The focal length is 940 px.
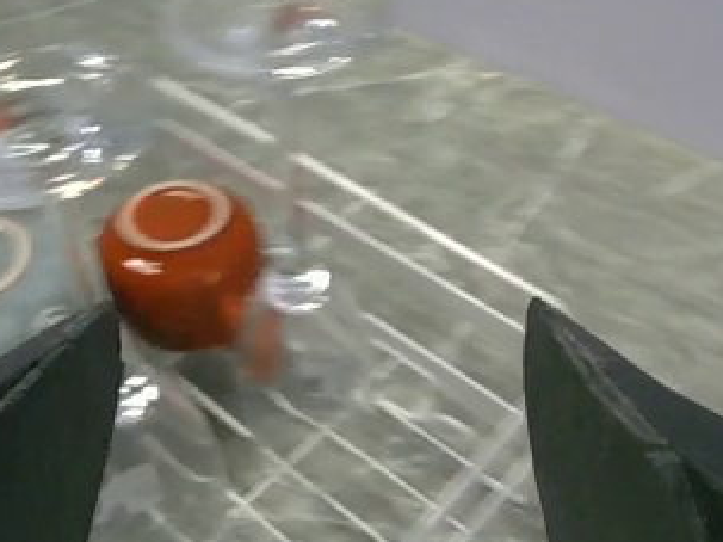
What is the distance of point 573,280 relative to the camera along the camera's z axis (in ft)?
1.80

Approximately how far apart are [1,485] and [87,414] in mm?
30

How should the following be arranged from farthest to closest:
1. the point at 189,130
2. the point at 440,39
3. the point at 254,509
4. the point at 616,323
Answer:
the point at 440,39 → the point at 189,130 → the point at 616,323 → the point at 254,509

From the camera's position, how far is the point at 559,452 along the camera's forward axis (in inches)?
4.81

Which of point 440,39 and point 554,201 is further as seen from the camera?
point 440,39

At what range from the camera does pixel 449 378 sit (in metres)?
0.50

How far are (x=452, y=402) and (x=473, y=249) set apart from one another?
11.5 centimetres

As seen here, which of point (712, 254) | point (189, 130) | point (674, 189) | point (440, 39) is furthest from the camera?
point (440, 39)

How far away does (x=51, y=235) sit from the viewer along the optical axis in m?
0.40

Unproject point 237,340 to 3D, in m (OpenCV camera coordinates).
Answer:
(-0.058, 0.032, 0.439)

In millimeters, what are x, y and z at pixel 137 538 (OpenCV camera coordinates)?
(-104, 124, 442)

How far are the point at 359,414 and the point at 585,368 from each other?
0.38 m

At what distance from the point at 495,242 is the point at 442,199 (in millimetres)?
50

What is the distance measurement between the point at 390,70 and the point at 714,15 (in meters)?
0.24

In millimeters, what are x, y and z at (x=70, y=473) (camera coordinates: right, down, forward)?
(-38, 26, 124)

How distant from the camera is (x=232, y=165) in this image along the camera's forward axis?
2.063 ft

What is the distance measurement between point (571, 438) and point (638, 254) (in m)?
0.47

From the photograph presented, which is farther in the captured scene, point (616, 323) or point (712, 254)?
point (712, 254)

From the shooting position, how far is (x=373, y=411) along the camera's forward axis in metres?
0.49

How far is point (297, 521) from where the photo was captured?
0.45 meters

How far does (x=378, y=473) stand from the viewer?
46.2 centimetres

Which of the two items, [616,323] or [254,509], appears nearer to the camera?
[254,509]

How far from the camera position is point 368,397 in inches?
19.47
